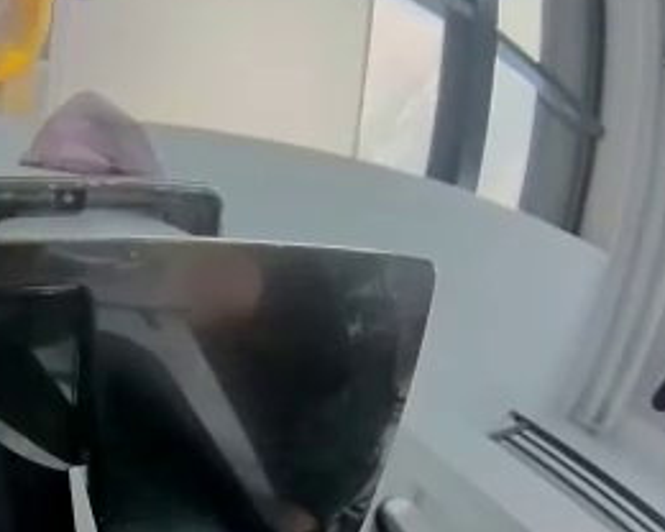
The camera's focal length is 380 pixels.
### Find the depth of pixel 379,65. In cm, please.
It's about 180.9 centimetres away.

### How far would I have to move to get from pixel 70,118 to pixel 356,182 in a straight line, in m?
Looks like 1.123 metres.

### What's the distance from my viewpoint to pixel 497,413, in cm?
Approximately 266.1 centimetres.

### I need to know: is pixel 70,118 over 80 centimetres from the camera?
no

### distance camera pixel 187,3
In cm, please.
124.0 centimetres or so.

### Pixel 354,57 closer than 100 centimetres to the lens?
no

